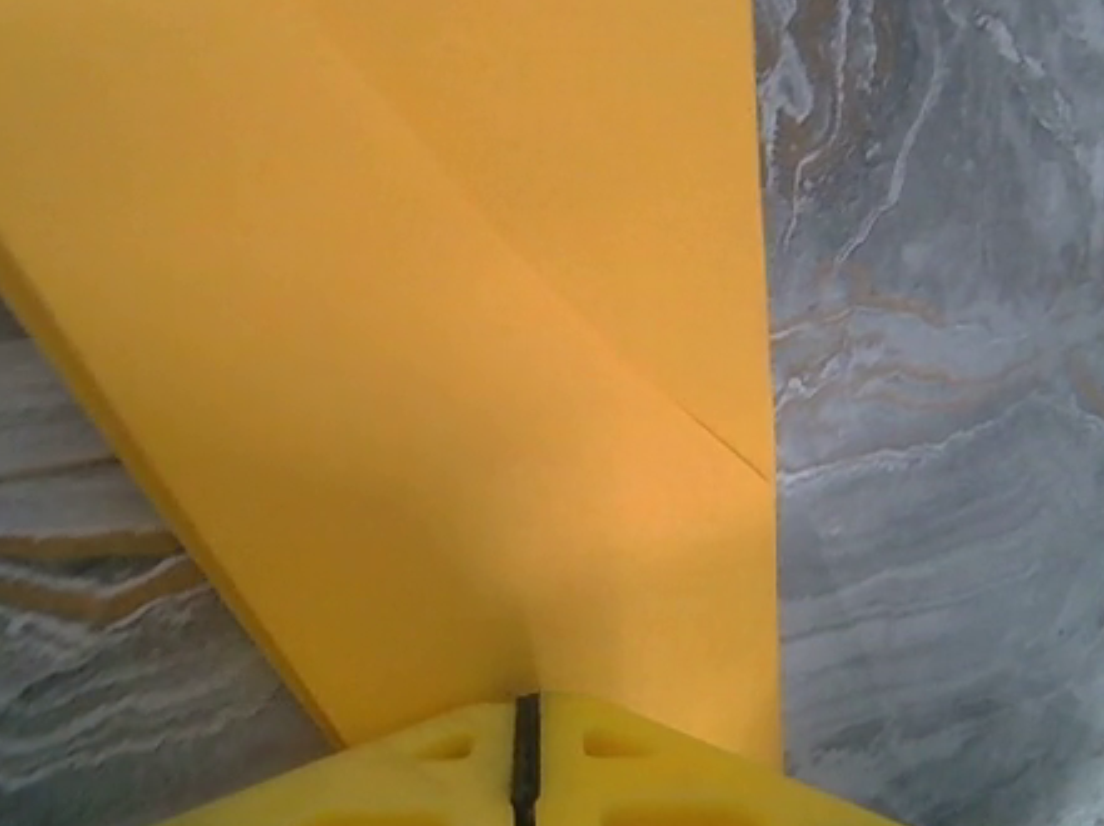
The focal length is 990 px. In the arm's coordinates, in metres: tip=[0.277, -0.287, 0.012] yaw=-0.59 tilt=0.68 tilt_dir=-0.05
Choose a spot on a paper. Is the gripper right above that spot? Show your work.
Paper: at (354, 178)
Spot straight below the gripper: (521, 748)
Gap right in the picture ≈ -0.018 m
Gap up in the picture ≈ 0.052 m
Picture right, in the arm's axes = (cos(yaw), sin(yaw)) = (cos(-0.59), sin(-0.59)) = (0.831, -0.556)
Picture up, in the arm's axes = (-sin(yaw), cos(yaw)) = (0.556, 0.831)
Move = gap right × picture right + gap up × picture up = -0.018 × (0.831, -0.556) + 0.052 × (0.556, 0.831) = (0.014, 0.053) m
Goal = tip + move = (0.277, -0.287) + (0.014, 0.053) = (0.291, -0.234) m
Distance to move = √(0.014² + 0.053²) = 0.055 m
Lined up (within 0.02 m)? 0.055 ≥ 0.02, so no
